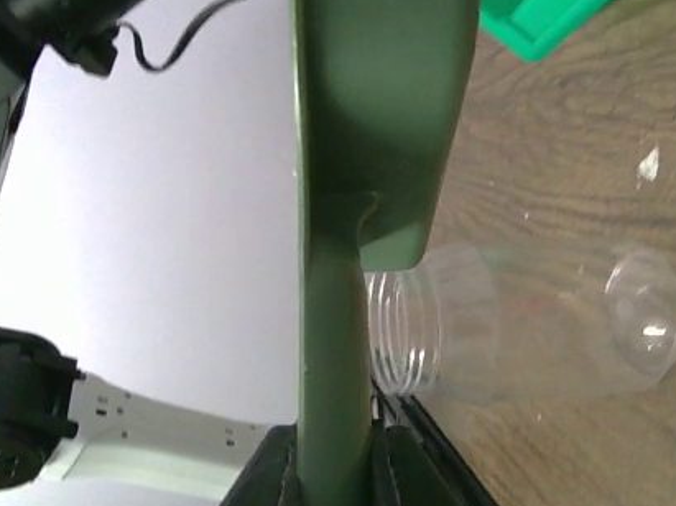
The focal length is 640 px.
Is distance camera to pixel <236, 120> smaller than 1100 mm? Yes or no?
Yes.
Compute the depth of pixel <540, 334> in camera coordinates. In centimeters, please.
27.3 cm.
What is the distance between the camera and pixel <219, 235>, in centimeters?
82.8 cm.
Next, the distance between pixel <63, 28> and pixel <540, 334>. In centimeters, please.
24.5 cm.
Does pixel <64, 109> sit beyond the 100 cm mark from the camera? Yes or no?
No.
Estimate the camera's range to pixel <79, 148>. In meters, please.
0.772 m.
